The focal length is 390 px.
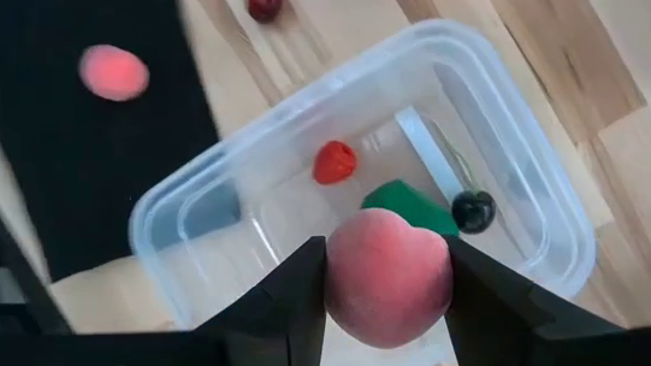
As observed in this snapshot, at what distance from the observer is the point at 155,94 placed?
0.849 feet

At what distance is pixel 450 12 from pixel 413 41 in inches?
3.80

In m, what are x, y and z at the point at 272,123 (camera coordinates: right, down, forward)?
(-0.021, -0.024, 0.163)

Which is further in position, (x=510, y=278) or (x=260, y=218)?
(x=260, y=218)

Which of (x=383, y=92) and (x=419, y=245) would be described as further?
(x=383, y=92)

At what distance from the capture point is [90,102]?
0.26 metres

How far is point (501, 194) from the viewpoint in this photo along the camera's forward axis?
22.6 cm

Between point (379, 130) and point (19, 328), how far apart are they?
0.29 meters

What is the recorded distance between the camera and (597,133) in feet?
0.70

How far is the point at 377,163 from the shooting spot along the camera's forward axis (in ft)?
0.79

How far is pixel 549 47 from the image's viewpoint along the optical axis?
0.21 m

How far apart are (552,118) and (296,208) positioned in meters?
0.16

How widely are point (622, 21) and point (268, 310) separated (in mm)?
250

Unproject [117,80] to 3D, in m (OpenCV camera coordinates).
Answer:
(-0.125, -0.062, 0.242)

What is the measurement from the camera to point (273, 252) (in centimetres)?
26.0

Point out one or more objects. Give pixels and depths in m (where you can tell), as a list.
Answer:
- small red strawberry [336,160]: 0.222 m
- pink peach [388,275]: 0.084 m
- dark cherry [473,213]: 0.211 m
- tupperware [512,149]

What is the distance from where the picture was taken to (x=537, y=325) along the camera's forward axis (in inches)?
2.27

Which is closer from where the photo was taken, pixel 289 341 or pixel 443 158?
pixel 289 341
